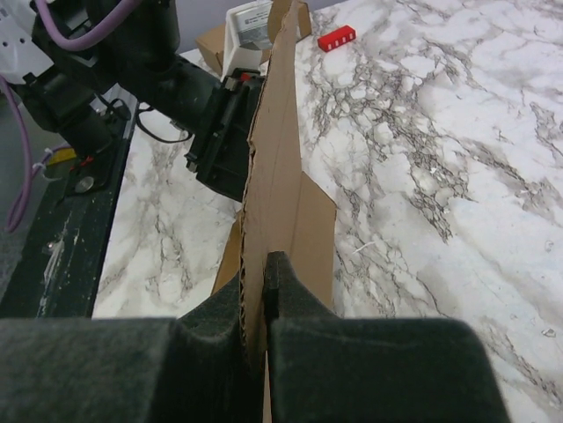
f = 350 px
Tell me the distance between the camera and point (x=513, y=244). I need it in metres. about 0.308 meters
Which is nearer to us in this shot, point (x=348, y=152) or point (x=365, y=380)? point (x=365, y=380)
Which of these two is further from the camera: point (x=76, y=251), point (x=239, y=152)? point (x=76, y=251)
Please report the distance between the lens and point (x=48, y=240). I need it in metres. about 0.459 meters
What is the Euclidean distance between point (x=48, y=240) and point (x=33, y=78), in metres? about 0.204 meters
